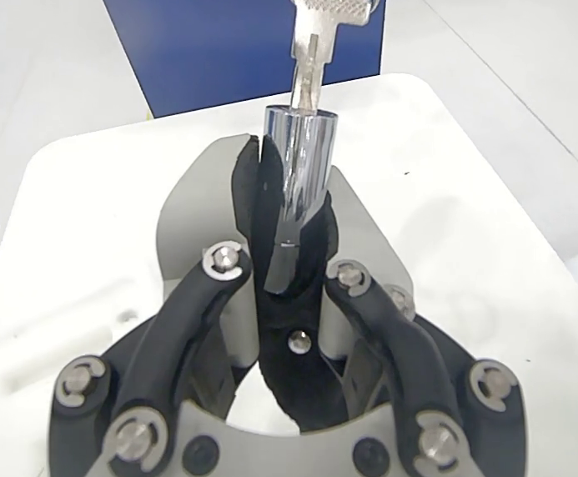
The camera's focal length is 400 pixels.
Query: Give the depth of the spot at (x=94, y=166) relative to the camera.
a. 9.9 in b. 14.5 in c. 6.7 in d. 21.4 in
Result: d. 21.4 in
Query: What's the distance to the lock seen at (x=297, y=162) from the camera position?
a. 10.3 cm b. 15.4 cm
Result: a. 10.3 cm
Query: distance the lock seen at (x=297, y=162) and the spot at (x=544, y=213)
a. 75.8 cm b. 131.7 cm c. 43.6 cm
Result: b. 131.7 cm
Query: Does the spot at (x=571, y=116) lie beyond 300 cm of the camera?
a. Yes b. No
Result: b. No
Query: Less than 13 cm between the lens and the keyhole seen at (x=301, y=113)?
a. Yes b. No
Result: a. Yes
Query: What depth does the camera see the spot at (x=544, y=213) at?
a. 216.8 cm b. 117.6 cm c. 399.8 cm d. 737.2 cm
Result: b. 117.6 cm
